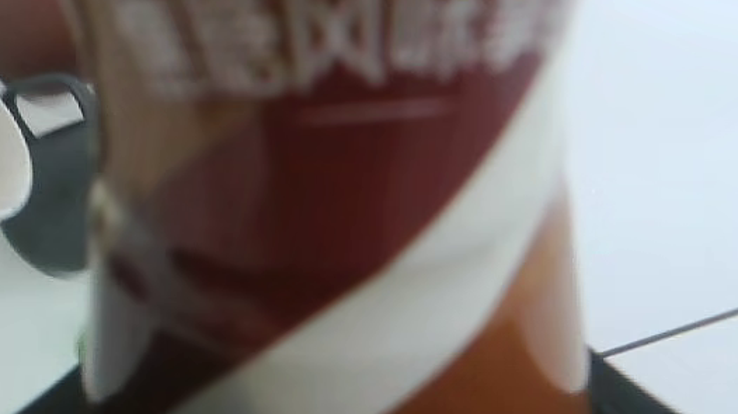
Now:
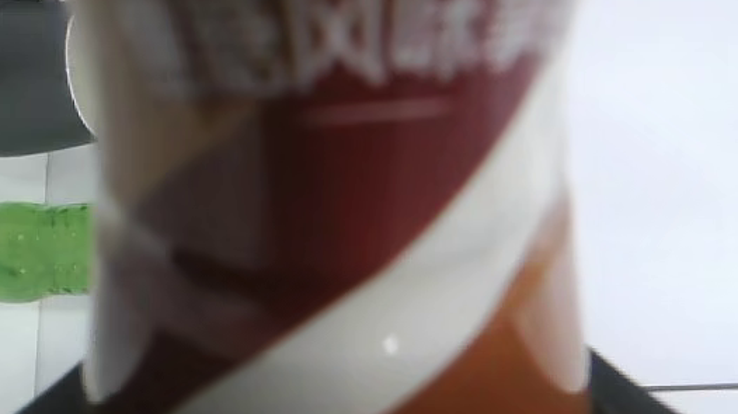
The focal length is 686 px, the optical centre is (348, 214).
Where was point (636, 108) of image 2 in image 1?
[686, 13]
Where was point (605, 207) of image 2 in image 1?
[687, 123]
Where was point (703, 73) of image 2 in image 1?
out of view
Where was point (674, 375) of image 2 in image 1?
out of view
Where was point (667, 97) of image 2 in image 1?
out of view
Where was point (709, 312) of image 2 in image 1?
out of view
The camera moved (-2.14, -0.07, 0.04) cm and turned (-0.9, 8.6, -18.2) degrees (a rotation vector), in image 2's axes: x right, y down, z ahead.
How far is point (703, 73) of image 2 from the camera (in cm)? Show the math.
In image 1: out of view, so can't triangulate
Depth by eye ≈ 56.5 cm
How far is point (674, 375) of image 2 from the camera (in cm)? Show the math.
In image 1: out of view, so can't triangulate
Depth by eye ≈ 57.0 cm
